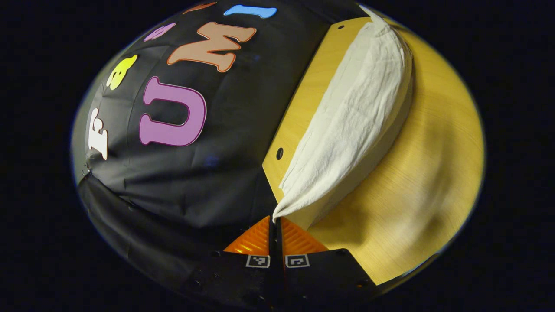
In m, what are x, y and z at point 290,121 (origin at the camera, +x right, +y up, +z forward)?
(0.055, 0.181, 0.571)

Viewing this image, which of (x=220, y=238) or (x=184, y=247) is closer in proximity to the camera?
(x=184, y=247)

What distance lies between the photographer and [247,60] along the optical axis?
0.421 metres

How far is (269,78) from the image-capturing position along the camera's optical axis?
0.501 metres

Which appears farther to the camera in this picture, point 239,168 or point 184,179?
point 239,168

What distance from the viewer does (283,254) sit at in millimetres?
70

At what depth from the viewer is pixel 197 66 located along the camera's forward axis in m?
0.352

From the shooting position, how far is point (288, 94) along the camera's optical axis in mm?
574

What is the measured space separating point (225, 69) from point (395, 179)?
25.24 inches

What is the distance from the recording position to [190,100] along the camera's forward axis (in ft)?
1.350

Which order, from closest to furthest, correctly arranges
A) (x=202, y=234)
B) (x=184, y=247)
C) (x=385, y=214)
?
(x=385, y=214) → (x=184, y=247) → (x=202, y=234)

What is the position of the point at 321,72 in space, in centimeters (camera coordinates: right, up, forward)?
(17.8, 39.3, 43.2)

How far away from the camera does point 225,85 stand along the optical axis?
1.465 ft

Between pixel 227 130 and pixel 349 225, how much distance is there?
561 millimetres

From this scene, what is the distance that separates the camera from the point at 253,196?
724 millimetres

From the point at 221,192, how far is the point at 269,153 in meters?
0.327

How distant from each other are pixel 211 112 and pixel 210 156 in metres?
0.218
